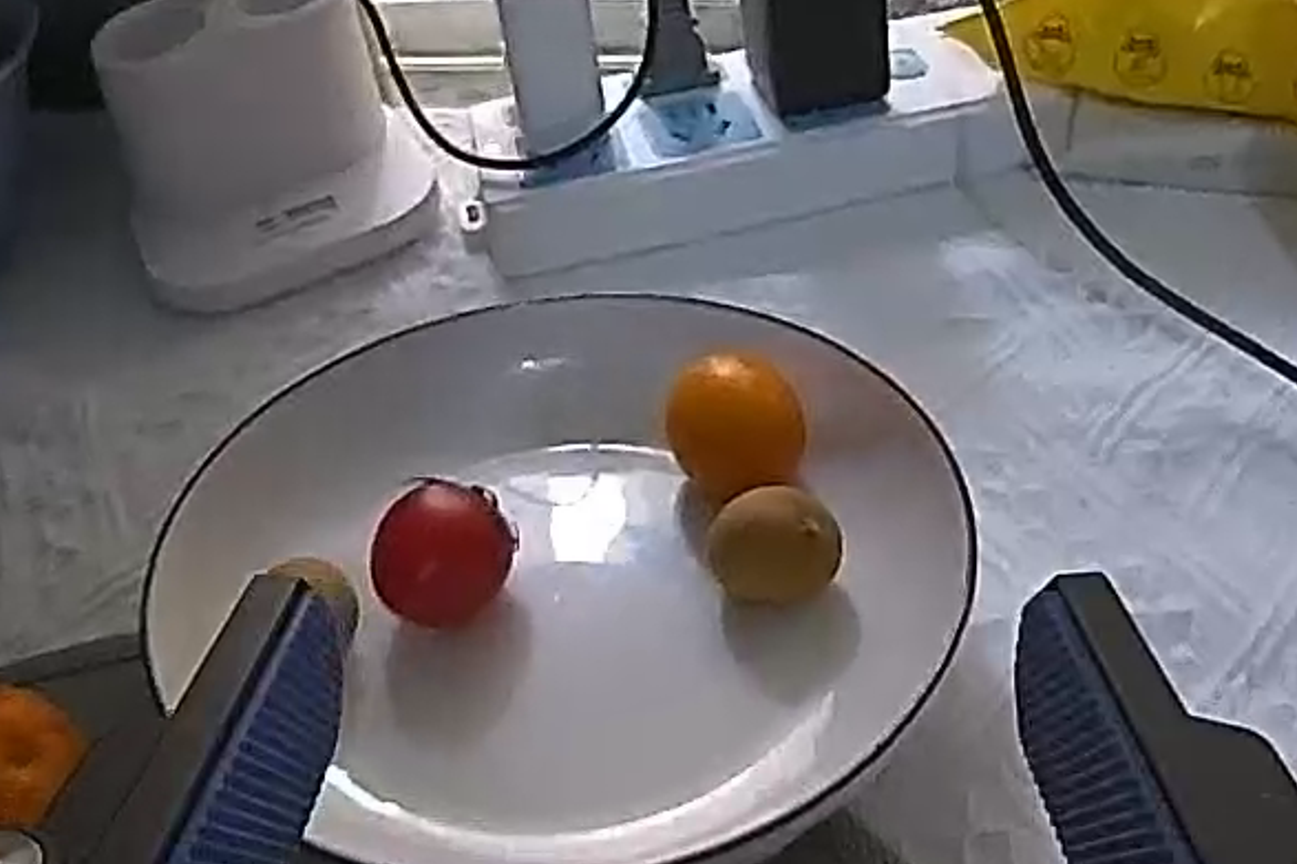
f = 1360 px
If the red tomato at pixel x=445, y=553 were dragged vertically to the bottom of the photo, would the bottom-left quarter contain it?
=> Yes
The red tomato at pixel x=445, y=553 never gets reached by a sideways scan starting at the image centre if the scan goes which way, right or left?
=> Right
